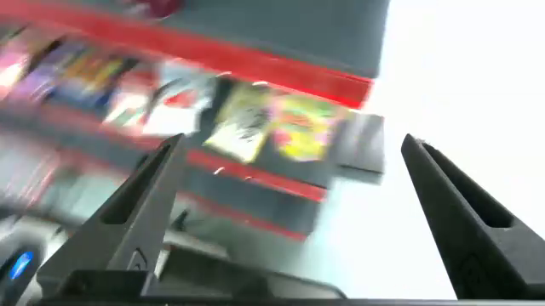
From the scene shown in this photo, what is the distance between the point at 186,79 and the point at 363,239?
94.0cm

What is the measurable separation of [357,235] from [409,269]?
0.240m

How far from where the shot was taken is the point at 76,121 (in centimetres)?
79.1

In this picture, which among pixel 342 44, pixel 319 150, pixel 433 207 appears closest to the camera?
pixel 433 207

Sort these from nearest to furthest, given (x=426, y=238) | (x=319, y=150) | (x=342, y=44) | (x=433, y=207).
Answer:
(x=433, y=207)
(x=342, y=44)
(x=319, y=150)
(x=426, y=238)

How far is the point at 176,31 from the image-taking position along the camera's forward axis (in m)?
0.344

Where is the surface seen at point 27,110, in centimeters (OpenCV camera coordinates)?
(-71.2, -13.0, 81.5)

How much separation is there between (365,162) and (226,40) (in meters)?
1.039

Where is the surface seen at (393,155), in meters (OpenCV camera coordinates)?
(0.573, 0.006, 1.311)

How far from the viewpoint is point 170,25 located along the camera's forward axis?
1.142 feet

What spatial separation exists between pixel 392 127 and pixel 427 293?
0.713 m

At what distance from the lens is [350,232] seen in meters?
1.196

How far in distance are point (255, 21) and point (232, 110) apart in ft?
1.363

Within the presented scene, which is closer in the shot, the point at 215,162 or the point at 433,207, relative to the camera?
the point at 433,207

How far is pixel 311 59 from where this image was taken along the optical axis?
1.052ft

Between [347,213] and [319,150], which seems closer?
[319,150]

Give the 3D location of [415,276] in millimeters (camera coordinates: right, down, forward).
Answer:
(580, 490, 1122)

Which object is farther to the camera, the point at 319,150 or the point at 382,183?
the point at 382,183

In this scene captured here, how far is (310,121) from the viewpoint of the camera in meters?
0.594

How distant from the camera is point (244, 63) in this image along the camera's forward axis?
0.341 meters

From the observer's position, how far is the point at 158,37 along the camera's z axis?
1.159 feet

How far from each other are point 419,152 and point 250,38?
0.276 m

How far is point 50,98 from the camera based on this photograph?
2.669 ft
